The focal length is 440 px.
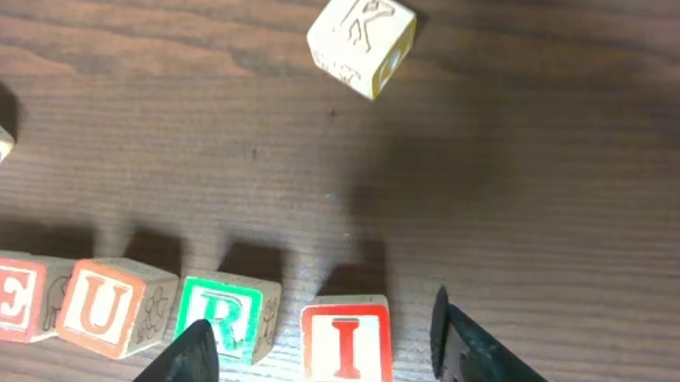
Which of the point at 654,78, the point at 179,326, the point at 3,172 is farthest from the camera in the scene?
the point at 3,172

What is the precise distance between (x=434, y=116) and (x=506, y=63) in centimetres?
3.7

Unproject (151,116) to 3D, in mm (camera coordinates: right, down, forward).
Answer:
(-87, -35, 200)

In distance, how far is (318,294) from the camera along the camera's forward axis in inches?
7.20

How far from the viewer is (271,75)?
19.7cm

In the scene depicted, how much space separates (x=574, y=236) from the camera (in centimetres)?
17.7

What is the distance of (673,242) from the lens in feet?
0.57

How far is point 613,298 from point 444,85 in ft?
0.34

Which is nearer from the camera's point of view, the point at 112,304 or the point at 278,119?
the point at 112,304

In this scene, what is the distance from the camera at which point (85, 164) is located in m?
0.20

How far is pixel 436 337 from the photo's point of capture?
0.269 feet

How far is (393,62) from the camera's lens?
0.18 meters

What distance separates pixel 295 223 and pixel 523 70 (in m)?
0.12

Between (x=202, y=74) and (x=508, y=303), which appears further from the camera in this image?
(x=202, y=74)

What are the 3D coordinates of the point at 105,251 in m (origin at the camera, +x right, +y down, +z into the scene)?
(-0.106, 0.028, 0.194)

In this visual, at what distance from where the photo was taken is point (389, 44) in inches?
6.41

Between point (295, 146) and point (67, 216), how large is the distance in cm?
11.2

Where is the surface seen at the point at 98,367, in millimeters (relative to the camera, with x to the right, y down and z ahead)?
(-106, 78, 187)

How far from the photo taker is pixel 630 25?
0.610ft

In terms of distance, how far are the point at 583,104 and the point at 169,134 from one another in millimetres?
177

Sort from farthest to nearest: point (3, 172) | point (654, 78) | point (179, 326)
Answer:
point (3, 172), point (654, 78), point (179, 326)

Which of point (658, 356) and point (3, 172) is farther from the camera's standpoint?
point (3, 172)

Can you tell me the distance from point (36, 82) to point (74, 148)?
0.136ft
